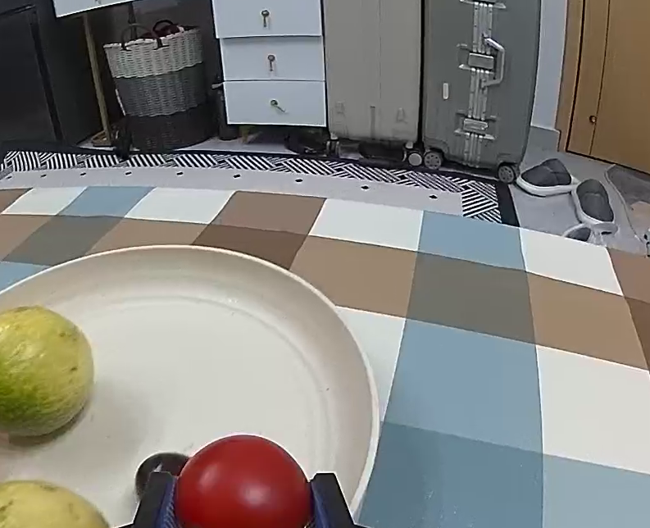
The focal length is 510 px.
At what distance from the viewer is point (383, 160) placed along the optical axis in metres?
1.618

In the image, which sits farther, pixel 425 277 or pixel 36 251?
pixel 36 251

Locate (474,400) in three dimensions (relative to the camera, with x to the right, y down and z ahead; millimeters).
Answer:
(62, 53, 195)

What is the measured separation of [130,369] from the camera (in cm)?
19.8

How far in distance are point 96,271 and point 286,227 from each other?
0.122m

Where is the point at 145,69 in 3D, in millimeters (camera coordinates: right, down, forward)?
(-575, -693, 1565)

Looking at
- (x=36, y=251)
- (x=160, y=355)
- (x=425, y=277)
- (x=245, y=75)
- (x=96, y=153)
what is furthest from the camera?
(x=96, y=153)

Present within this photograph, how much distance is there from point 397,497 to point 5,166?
2.200 m

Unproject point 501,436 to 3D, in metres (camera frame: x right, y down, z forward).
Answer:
(0.070, 0.063, 0.179)

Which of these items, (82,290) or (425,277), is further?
(425,277)

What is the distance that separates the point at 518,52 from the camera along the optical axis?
1318 millimetres

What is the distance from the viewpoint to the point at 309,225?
31.3 cm

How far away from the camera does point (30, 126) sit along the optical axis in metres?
1.802

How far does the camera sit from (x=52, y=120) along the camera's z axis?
1768 mm

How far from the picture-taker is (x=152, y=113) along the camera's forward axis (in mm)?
1674

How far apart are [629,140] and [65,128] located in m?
2.285

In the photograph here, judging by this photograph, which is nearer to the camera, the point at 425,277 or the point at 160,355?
the point at 160,355

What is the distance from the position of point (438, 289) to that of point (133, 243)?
7.17 inches

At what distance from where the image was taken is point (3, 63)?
1.644 meters

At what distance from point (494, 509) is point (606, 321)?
142 millimetres

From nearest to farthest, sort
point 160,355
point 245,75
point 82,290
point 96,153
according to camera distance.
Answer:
point 160,355 < point 82,290 < point 245,75 < point 96,153

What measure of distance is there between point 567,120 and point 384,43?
2.922 feet

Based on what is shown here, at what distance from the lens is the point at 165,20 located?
189.1 cm
